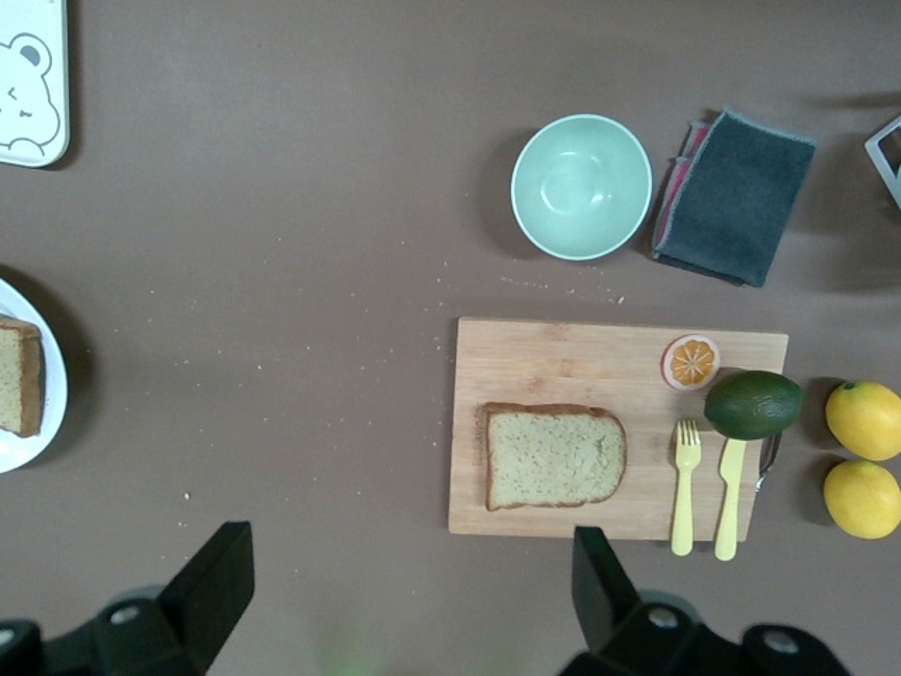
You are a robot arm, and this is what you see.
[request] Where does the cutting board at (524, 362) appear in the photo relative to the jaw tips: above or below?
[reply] Above.
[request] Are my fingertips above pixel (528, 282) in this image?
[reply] No.
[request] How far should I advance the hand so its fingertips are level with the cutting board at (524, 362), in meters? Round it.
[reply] About 0.38 meters.
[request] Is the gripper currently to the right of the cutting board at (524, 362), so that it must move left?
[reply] No.
